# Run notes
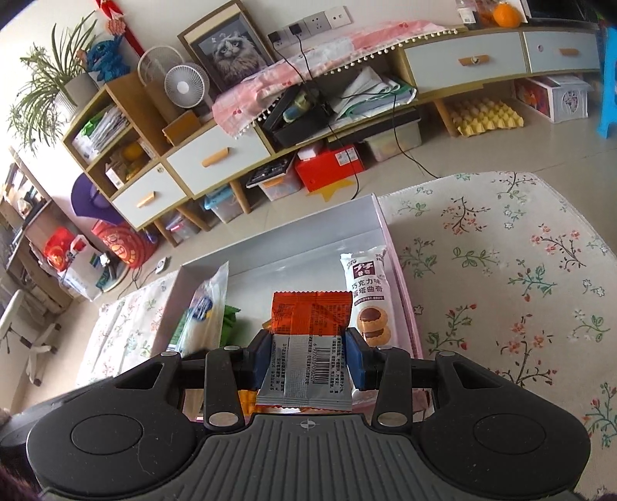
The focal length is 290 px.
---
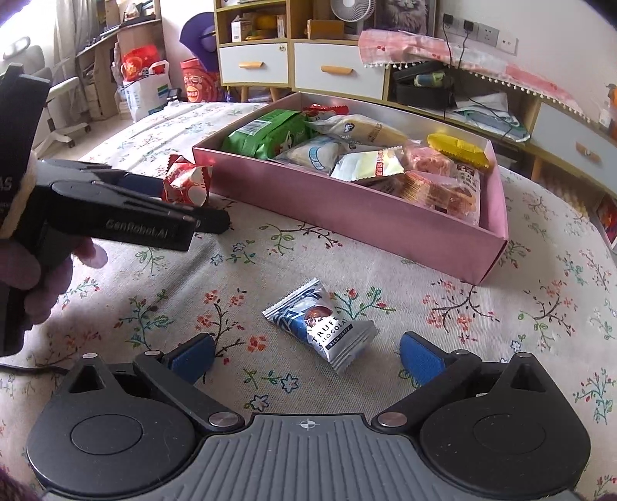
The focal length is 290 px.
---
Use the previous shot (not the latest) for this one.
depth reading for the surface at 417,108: 84.9 centimetres
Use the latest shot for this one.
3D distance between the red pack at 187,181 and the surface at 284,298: 12.2 centimetres
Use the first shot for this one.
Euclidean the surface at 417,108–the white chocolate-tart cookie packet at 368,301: 92.3 centimetres
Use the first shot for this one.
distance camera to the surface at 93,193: 106.7 centimetres
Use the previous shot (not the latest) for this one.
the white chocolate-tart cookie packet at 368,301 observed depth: 21.3 centimetres
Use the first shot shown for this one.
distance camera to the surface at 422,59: 66.9 centimetres
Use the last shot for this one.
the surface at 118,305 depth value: 16.2 centimetres
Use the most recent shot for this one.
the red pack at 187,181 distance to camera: 20.5 centimetres
